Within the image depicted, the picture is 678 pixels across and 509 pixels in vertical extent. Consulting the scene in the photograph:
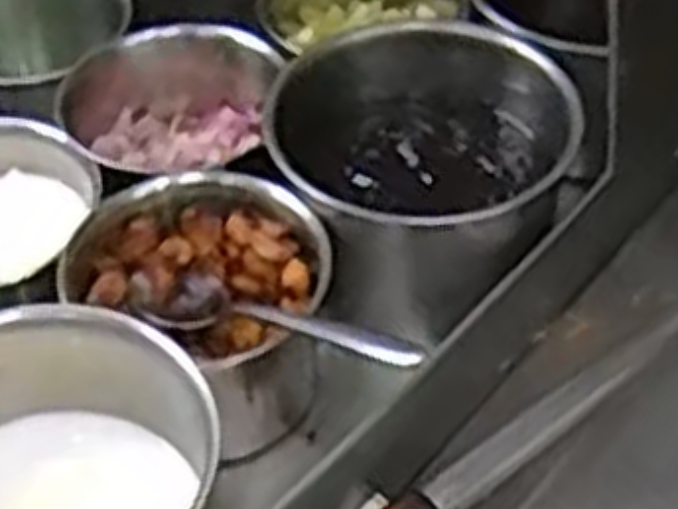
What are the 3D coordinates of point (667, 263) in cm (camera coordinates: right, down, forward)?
(18.3, 0.5, 80.7)

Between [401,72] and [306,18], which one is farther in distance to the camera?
[306,18]

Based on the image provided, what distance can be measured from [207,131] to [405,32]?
12.9cm

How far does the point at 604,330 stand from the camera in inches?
29.89

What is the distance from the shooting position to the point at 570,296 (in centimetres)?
77.9

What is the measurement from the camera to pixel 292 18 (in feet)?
2.832

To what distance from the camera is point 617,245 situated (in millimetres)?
805

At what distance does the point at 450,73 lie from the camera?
2.528 ft

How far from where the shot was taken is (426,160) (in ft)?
2.551

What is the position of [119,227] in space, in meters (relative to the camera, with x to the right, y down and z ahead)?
(-0.107, -0.013, 0.712)

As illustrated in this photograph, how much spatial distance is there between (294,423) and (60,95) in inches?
8.79

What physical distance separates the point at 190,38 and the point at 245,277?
15.3 centimetres

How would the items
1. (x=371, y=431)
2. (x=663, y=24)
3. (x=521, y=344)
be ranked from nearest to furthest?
(x=371, y=431)
(x=521, y=344)
(x=663, y=24)

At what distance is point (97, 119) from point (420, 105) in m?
0.181

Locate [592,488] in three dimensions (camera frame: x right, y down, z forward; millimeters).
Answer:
(127, 117, 727)

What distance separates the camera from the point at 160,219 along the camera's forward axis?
2.372 feet

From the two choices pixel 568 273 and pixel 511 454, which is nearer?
pixel 511 454

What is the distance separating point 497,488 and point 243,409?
0.414 feet

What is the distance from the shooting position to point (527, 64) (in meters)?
0.742

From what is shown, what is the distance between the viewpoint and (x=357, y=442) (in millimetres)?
638

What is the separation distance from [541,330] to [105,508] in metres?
0.242

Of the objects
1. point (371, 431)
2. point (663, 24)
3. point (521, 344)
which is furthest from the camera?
point (663, 24)

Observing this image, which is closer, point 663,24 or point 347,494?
point 347,494
